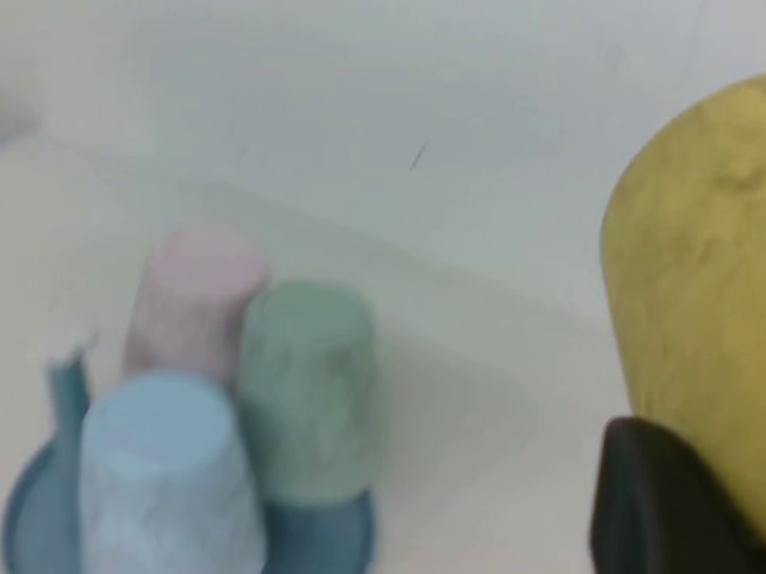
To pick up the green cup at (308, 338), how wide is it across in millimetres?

63 mm.

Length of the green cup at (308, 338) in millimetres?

108 mm.

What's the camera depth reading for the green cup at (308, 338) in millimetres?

399 mm.

